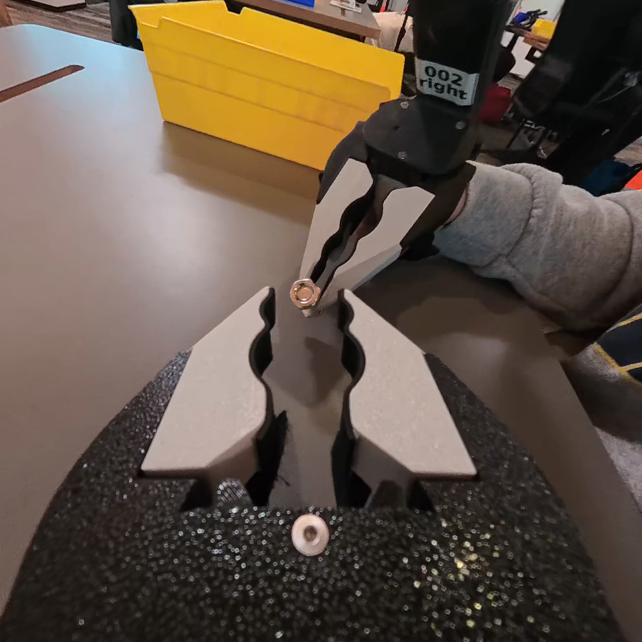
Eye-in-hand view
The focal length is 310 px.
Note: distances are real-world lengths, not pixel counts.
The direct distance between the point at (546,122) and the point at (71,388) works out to 286.4 centimeters.
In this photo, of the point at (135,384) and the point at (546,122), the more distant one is the point at (546,122).
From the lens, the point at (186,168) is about 32.6 centimeters away.
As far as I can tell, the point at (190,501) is 5.8 centimeters from the camera.
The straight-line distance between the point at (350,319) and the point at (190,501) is 7.6 centimeters.
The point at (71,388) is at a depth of 15.9 centimeters.
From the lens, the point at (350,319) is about 11.4 centimeters away.
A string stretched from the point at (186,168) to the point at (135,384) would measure 25.9 centimeters.
